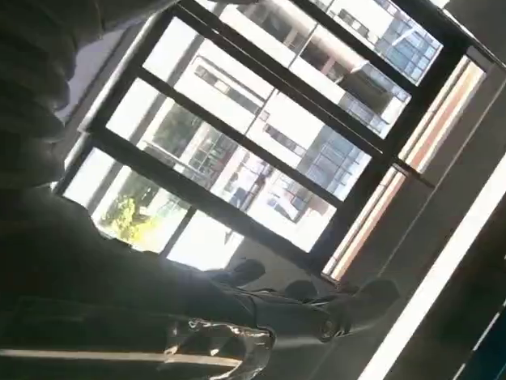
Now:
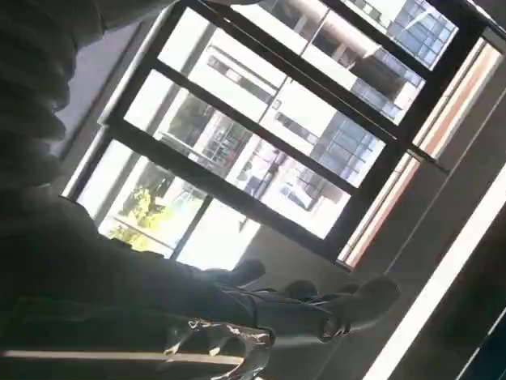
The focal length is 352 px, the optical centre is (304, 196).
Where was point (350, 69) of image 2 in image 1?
[338, 83]
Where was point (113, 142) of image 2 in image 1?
[94, 150]
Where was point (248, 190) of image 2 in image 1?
[235, 201]
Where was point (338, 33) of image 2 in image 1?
[327, 47]
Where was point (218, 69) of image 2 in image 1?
[207, 79]
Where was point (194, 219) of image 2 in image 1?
[177, 230]
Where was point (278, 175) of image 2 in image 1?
[265, 186]
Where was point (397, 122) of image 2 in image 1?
[383, 136]
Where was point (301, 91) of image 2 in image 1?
[289, 103]
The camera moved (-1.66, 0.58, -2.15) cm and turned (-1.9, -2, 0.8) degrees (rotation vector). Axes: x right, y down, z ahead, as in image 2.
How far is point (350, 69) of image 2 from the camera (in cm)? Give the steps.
Same point in image 1: (338, 83)
Lens distortion: small
Without the rotation = (338, 83) rotated by (1.9, 2, -0.8) degrees = (349, 69)
Shift in x = 349 - 350 = -1 px, too small to triangulate
Estimated depth: about 285.8 cm
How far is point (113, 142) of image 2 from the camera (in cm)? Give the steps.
Same point in image 1: (94, 150)
Lens distortion: small
Without the rotation = (94, 150) rotated by (1.9, 2, -0.8) degrees = (109, 142)
Shift in x = 109 - 113 = -4 px, too small to triangulate
Estimated depth: about 275.8 cm
